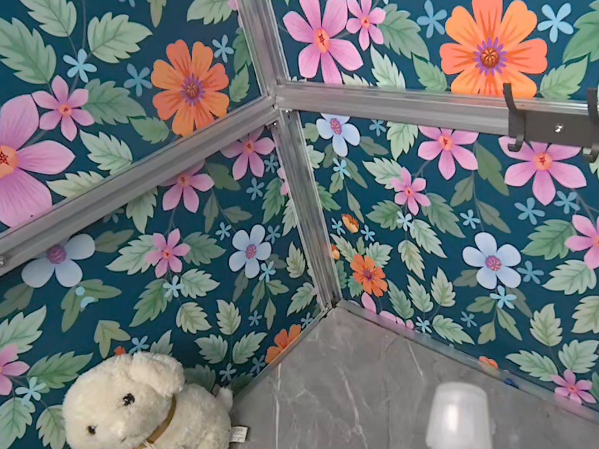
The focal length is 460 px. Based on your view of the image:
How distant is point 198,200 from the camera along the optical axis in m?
0.719

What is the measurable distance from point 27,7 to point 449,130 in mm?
480

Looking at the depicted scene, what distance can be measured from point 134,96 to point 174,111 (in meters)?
0.055

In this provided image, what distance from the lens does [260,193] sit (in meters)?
0.800

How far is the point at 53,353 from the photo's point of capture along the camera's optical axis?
0.615m

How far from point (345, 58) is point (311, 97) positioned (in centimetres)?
7.9

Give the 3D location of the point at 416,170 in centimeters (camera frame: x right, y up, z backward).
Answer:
(16.6, 6.7, -64.3)

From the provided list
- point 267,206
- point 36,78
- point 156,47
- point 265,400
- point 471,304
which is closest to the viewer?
point 36,78

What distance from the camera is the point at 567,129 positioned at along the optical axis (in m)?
0.443

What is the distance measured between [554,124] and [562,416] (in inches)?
15.59

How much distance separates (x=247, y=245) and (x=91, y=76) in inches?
13.02

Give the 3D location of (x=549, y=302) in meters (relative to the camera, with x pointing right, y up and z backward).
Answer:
(0.332, -0.097, -0.582)

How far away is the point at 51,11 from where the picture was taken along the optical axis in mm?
546

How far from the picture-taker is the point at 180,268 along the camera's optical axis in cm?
72.1

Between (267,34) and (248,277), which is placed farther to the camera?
(248,277)

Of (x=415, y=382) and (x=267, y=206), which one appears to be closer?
(x=415, y=382)

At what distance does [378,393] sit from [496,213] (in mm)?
323

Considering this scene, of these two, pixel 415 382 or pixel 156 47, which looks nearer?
pixel 156 47

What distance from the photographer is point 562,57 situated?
1.474ft

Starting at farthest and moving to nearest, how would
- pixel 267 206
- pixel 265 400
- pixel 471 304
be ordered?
pixel 267 206, pixel 265 400, pixel 471 304

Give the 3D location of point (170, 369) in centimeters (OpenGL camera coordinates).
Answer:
(-17.1, -18.5, -62.5)

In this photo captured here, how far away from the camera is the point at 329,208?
0.823m

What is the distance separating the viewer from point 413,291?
0.767 m
